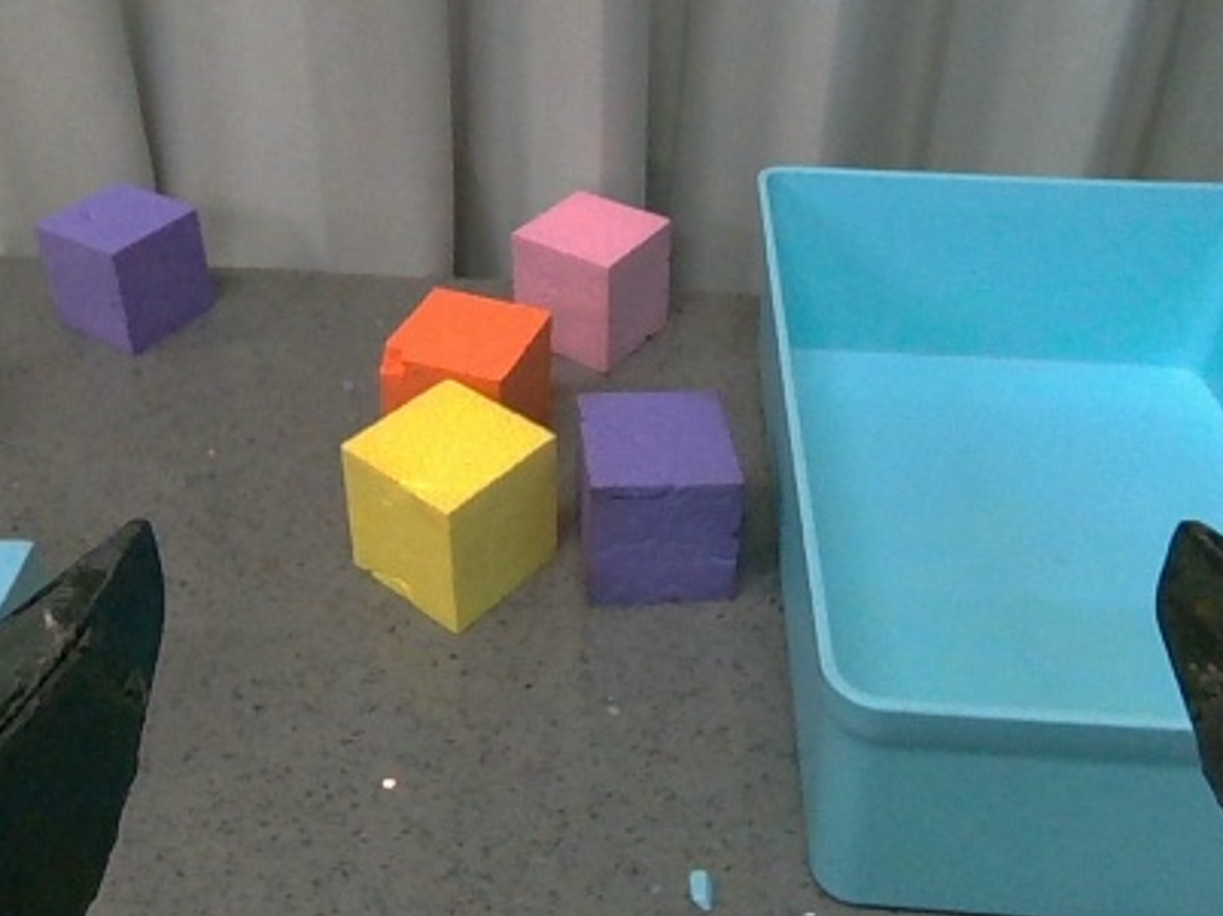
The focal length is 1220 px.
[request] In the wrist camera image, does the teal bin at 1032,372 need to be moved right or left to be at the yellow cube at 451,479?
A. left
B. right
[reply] A
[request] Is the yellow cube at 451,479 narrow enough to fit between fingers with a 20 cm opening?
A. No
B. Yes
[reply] B
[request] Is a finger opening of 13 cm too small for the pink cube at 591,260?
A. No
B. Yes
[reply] A
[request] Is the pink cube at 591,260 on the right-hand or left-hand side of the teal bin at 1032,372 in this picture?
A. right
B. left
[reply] B
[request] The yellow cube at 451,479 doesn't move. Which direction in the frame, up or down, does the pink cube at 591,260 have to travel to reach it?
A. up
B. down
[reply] B
